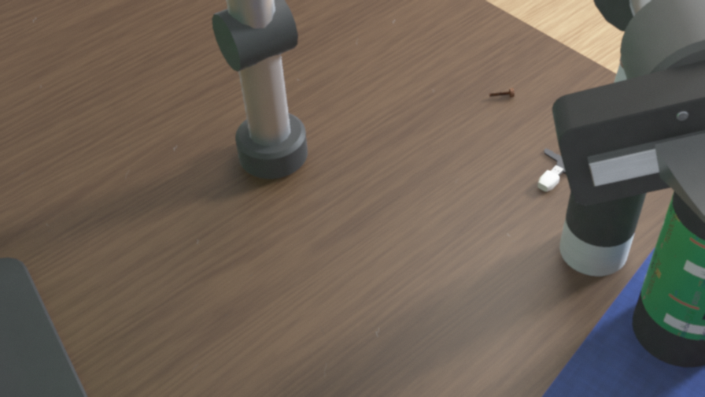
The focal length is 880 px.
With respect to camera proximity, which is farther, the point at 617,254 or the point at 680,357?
the point at 617,254

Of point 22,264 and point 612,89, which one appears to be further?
point 22,264

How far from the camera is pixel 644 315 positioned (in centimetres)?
70.5

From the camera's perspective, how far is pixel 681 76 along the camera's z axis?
1.302 feet

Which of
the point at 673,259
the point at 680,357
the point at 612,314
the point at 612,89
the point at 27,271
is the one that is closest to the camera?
the point at 612,89

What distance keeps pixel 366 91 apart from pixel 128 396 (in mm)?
418

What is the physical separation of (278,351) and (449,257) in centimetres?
17.8

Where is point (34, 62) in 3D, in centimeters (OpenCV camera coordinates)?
(-36.8, -15.7, 101.6)

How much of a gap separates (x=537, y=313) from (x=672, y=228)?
0.160 metres

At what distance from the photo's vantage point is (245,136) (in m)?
0.865

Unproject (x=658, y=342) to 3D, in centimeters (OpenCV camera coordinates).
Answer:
(24.5, 11.5, 70.3)

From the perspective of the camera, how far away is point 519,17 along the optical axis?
91.74 inches

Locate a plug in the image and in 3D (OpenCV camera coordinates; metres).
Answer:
(550, 179), at (0.190, -0.018, 0.843)

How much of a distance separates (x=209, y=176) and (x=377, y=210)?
0.574ft

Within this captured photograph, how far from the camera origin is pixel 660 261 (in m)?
0.660

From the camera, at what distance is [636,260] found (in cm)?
78.6

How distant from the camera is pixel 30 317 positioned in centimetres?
75.9

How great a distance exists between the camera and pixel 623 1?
1.634 feet
